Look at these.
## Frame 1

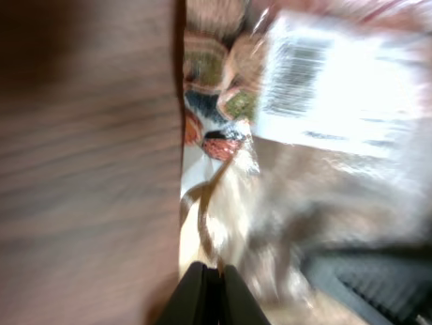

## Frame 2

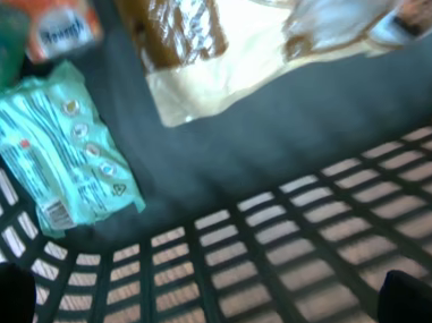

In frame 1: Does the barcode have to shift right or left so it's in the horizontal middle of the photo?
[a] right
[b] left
b
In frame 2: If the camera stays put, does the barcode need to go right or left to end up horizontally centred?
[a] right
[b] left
a
